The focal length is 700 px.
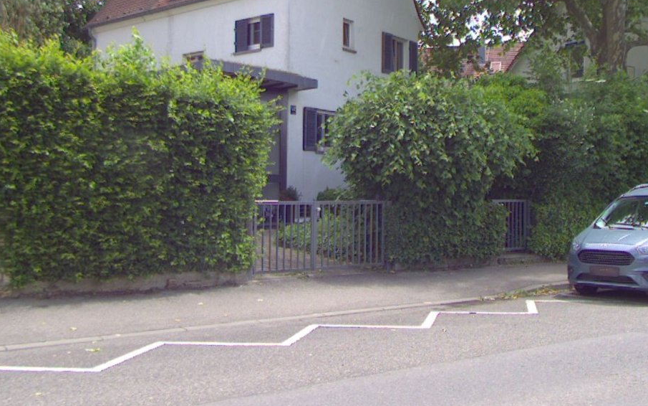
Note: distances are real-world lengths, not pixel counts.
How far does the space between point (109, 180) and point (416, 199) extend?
5.56m

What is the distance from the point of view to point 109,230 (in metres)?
9.49

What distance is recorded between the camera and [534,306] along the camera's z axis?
9.88m

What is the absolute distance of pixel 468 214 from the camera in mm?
13531

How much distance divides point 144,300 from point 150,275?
70 cm

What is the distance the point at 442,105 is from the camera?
41.1ft

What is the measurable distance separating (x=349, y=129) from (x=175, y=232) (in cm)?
401

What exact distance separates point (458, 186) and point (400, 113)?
1837 millimetres

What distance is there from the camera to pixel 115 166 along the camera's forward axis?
9338 mm

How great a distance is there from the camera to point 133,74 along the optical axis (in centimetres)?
938

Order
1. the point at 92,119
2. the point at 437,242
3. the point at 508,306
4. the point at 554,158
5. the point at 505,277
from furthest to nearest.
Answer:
the point at 554,158 → the point at 437,242 → the point at 505,277 → the point at 508,306 → the point at 92,119

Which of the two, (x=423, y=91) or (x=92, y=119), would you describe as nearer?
(x=92, y=119)

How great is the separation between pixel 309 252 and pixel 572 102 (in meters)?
7.81

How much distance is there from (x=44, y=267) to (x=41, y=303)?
1.72 feet

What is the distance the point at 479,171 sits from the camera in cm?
1336

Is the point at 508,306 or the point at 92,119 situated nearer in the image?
the point at 92,119

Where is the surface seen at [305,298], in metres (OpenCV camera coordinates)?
(-0.28, 1.28, 9.97)

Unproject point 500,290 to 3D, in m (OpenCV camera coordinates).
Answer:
(2.76, 1.32, 11.37)

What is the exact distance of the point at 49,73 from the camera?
8858 mm

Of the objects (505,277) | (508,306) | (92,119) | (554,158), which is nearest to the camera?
(92,119)

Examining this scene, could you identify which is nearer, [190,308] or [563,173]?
[190,308]

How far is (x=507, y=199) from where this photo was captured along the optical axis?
15092 millimetres

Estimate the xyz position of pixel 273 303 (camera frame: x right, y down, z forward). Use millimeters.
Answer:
(-691, 1304, 9572)
